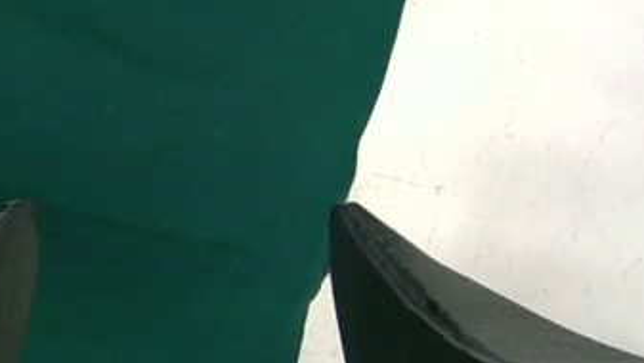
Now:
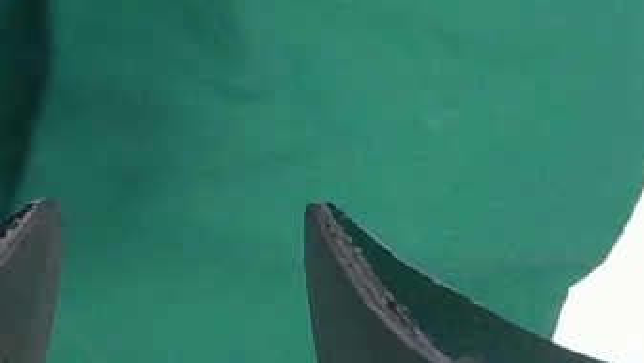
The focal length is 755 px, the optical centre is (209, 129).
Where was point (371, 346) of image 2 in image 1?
on the gripper
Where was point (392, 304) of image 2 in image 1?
on the gripper
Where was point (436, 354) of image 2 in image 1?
on the gripper
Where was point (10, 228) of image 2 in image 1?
on the gripper
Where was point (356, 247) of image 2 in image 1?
on the gripper
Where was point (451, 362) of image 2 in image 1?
on the gripper
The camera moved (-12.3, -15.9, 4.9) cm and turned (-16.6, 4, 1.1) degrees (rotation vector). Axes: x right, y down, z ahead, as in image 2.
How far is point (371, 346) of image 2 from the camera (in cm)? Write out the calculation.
Same point in image 1: it moves with the camera, so can't triangulate
Depth by eye ≈ 9.2 cm
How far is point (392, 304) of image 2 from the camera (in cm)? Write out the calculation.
Same point in image 1: it moves with the camera, so can't triangulate
Depth by eye ≈ 9.2 cm
